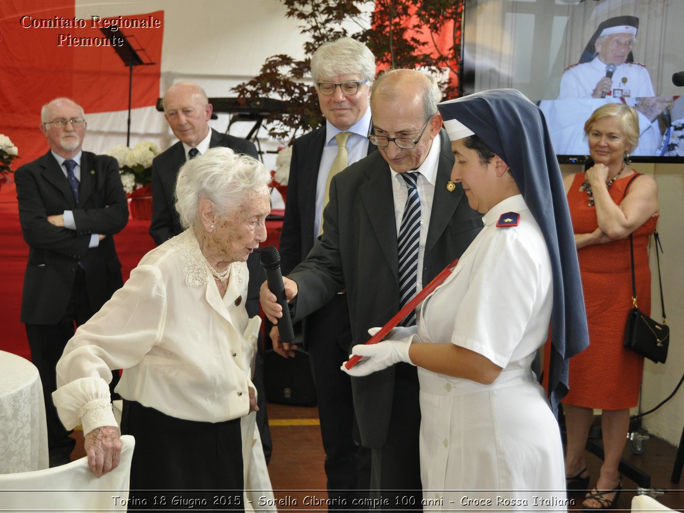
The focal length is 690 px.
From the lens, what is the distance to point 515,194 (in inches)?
73.2

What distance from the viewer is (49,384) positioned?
4.14 metres

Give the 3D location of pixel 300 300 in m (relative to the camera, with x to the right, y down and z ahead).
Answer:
(-0.15, 0.15, 2.45)

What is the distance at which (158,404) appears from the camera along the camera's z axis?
225cm

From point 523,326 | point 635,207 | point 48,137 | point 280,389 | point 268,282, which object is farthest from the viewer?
point 280,389

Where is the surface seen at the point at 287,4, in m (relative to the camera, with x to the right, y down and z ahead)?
(-0.41, -1.90, 5.22)

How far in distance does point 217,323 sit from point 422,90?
106 cm

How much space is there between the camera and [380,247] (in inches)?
98.6

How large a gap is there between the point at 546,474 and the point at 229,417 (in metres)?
1.04

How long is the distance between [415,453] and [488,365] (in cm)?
87

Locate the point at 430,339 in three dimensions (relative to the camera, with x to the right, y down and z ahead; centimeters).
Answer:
(25, 24, 200)

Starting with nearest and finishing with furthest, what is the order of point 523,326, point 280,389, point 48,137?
1. point 523,326
2. point 48,137
3. point 280,389

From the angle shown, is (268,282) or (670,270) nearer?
(268,282)

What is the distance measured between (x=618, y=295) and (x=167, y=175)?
253 centimetres

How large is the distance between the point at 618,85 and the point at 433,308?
276 cm

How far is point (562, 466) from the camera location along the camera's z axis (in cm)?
191

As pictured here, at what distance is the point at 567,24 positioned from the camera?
4.47 meters

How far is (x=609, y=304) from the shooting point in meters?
3.58

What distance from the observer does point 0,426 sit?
2363 millimetres

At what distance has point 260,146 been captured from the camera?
6.85 m

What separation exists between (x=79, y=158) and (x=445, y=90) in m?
3.21

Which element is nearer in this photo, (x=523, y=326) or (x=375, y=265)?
(x=523, y=326)

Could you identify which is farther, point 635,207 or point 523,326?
point 635,207
